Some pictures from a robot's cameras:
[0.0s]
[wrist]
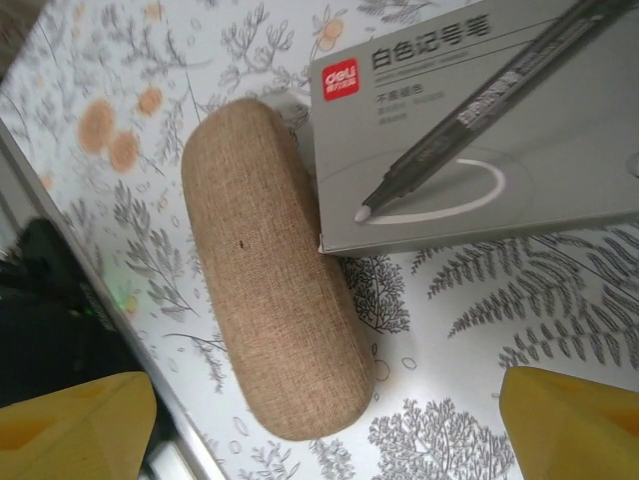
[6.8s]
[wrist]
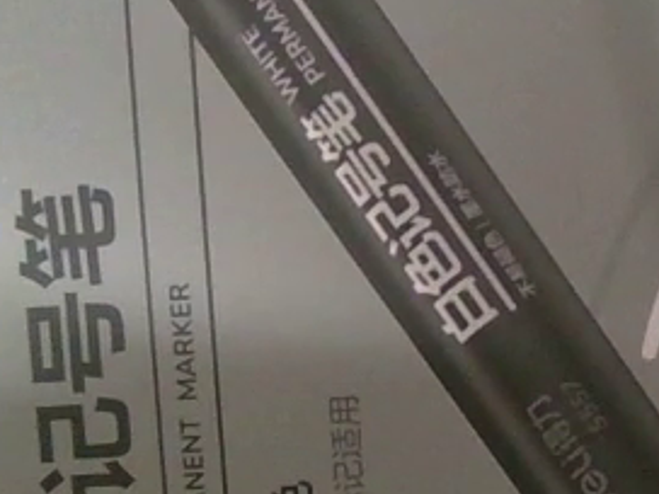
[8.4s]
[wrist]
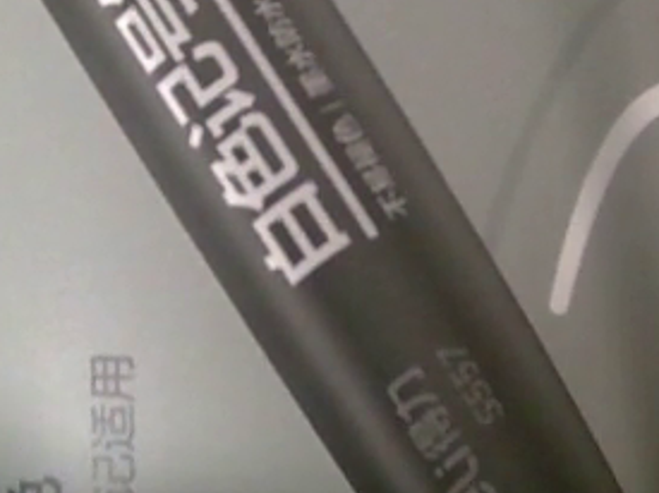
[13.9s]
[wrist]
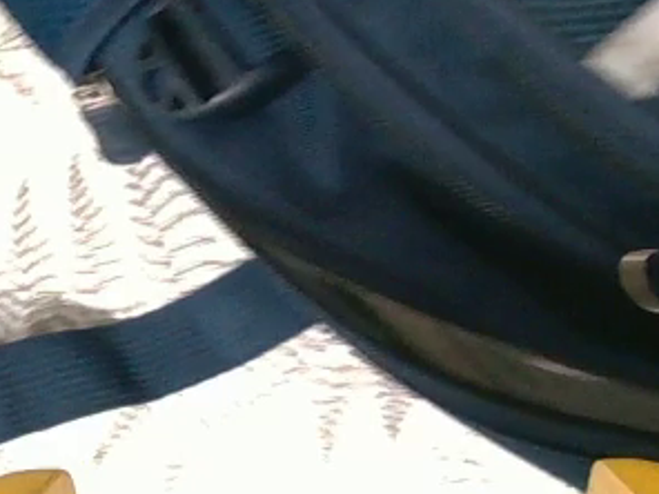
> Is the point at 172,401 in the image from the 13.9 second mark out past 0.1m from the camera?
yep
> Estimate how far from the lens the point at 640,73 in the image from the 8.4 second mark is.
0.065m
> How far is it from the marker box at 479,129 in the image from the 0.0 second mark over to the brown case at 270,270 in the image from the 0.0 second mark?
0.095m
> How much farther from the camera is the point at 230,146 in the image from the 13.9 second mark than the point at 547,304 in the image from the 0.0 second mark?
0.040m
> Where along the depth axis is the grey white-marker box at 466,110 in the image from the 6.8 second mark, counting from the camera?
0.078m
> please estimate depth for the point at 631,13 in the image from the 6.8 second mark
0.076m
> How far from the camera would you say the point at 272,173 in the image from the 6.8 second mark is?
0.081m
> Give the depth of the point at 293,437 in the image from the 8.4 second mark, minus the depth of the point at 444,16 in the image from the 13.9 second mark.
-0.068m
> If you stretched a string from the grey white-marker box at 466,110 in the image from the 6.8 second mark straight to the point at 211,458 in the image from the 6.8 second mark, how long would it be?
0.036m
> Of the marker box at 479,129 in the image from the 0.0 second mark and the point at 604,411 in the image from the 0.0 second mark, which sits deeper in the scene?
the marker box at 479,129 in the image from the 0.0 second mark
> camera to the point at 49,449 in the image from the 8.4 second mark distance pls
0.066m
